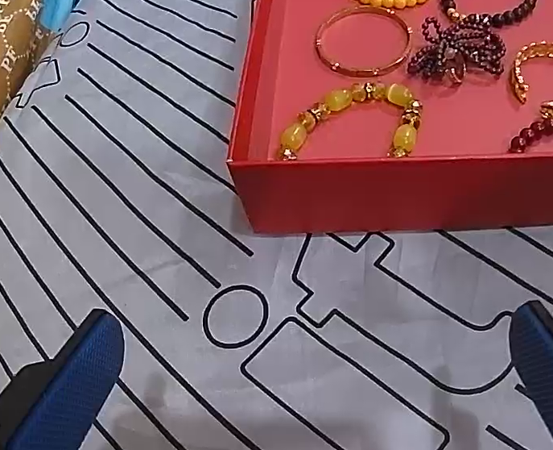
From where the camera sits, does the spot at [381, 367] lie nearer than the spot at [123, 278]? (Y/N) Y
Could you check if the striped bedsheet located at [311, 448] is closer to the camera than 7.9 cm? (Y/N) N
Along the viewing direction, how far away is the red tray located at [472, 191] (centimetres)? About 17 cm
